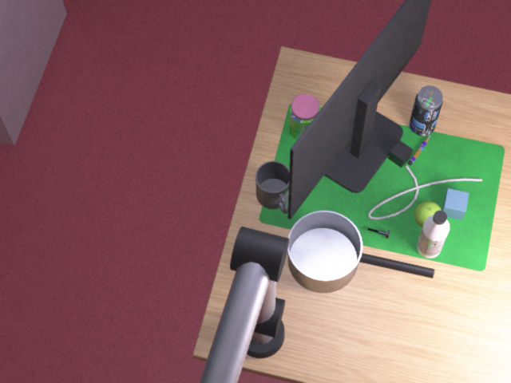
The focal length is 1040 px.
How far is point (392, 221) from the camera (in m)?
2.48
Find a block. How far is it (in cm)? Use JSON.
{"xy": [400, 154], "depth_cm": 251.2}
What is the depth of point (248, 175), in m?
2.54
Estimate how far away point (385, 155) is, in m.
2.54
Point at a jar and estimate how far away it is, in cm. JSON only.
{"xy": [302, 113], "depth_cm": 247.0}
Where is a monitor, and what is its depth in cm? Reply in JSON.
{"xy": [351, 114], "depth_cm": 234.1}
